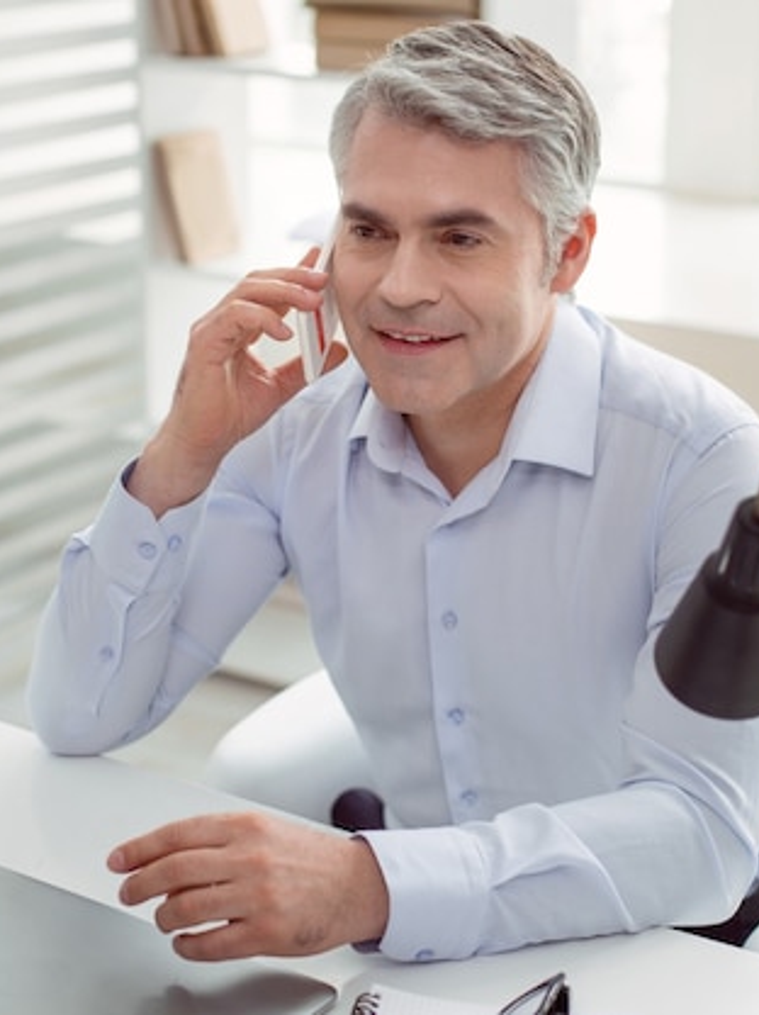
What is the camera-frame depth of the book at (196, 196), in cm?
360.5
